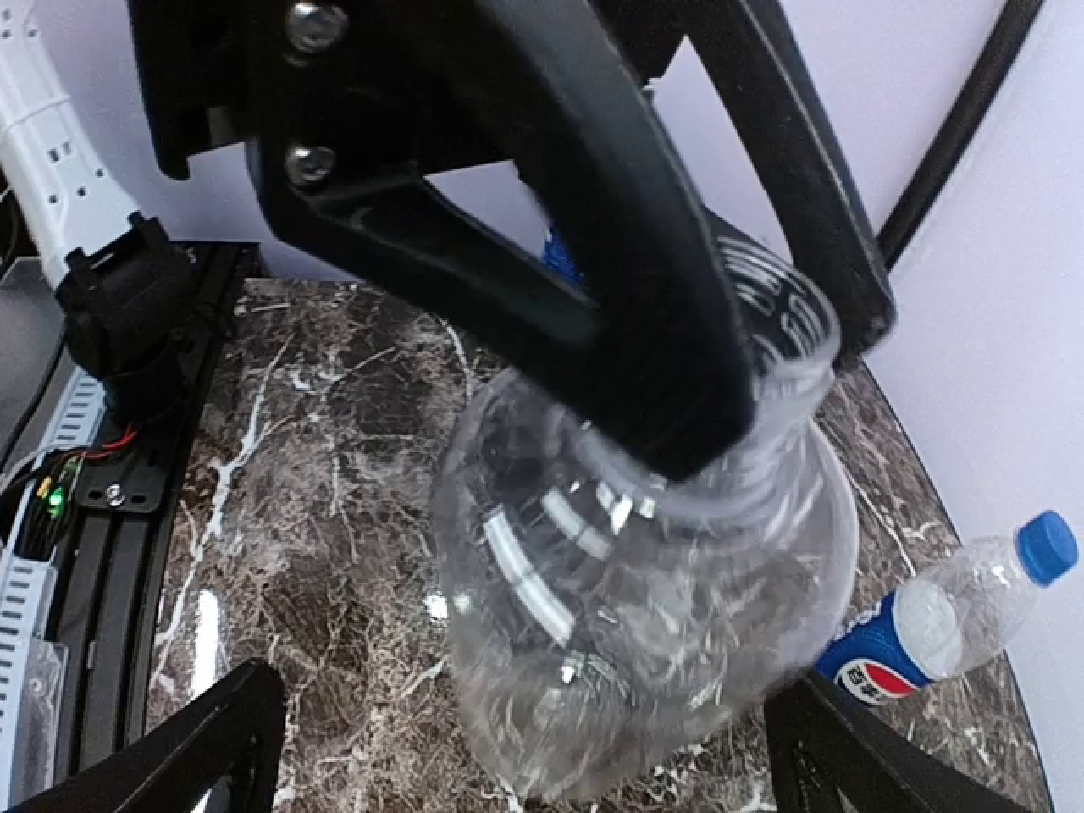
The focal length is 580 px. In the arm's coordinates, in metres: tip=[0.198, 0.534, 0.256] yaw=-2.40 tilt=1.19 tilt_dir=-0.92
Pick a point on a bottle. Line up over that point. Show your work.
Bottle: pixel (954, 617)
Spot straight below the gripper: (428, 791)
Error right in the image ≈ 0.220 m
Error up in the image ≈ 0.043 m
Image right, in the arm's axes = (cos(yaw), sin(yaw)) = (cos(-2.40), sin(-2.40)) = (-0.737, -0.675)
Image up, in the arm's axes = (-sin(yaw), cos(yaw)) = (0.675, -0.737)
Move = error right · image right + error up · image up = 0.220 · (-0.737, -0.675) + 0.043 · (0.675, -0.737) = (-0.133, -0.180) m
New position = tip + move = (0.198, 0.534) + (-0.133, -0.180) = (0.065, 0.354) m
Length of the move = √((-0.133)² + (-0.180)²) = 0.224 m
Already lined up (within 0.02 m)? 0.224 ≥ 0.02, so no
